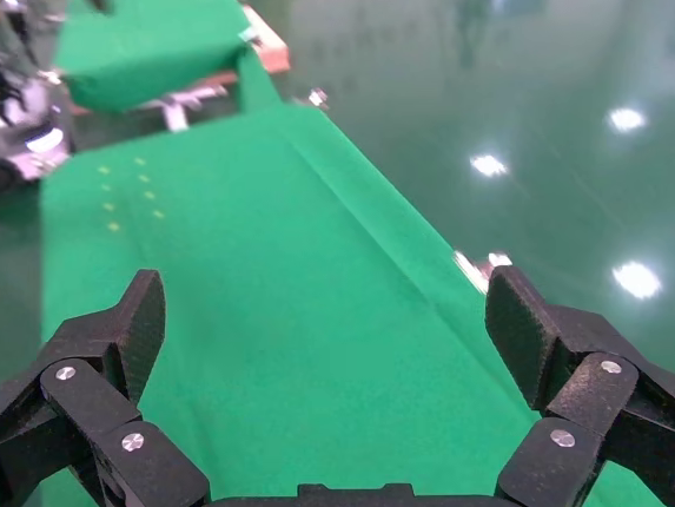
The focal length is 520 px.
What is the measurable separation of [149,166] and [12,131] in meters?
1.083

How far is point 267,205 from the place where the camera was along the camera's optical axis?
80.8 centimetres

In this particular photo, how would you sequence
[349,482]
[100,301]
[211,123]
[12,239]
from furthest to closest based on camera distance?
1. [12,239]
2. [211,123]
3. [100,301]
4. [349,482]

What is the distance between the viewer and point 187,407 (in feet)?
1.840

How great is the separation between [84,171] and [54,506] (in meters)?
0.617

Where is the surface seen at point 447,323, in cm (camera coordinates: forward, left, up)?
(62.3, -12.8, -8.3)

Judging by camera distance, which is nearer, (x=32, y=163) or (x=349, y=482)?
(x=349, y=482)

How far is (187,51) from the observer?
1312mm

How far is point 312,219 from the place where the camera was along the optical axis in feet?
2.544

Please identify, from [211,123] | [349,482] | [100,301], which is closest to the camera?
[349,482]

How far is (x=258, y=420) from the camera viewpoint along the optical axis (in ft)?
1.795

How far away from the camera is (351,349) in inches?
23.80

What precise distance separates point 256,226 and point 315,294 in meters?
0.167

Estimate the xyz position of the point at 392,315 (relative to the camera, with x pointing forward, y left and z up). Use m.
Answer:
(0.637, -0.066, -0.076)

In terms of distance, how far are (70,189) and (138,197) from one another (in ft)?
0.476

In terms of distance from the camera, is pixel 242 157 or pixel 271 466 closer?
pixel 271 466

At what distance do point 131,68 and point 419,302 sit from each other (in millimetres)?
1048

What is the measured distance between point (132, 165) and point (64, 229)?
0.608 feet

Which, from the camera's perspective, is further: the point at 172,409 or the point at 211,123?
the point at 211,123

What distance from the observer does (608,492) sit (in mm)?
474

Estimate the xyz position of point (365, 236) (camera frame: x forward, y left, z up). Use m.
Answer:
(0.742, -0.039, 0.024)

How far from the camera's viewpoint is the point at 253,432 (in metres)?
0.539

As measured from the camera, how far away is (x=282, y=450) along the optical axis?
522mm
